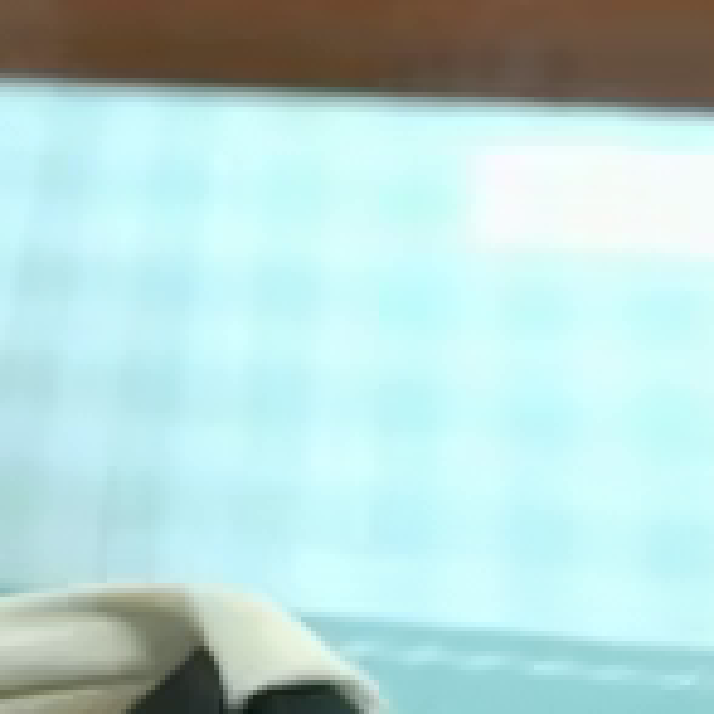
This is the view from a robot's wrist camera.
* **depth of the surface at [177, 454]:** 67 centimetres
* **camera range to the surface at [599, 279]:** 75 centimetres
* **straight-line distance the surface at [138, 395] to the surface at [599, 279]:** 31 centimetres
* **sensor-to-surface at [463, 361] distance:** 71 centimetres
